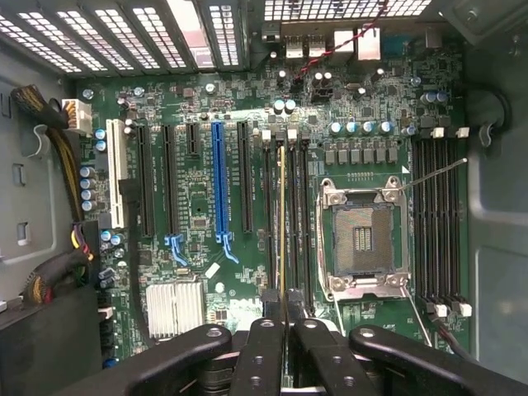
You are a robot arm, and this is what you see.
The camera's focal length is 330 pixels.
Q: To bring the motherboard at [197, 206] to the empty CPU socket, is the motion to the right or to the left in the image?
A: right
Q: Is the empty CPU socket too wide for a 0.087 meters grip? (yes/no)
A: no
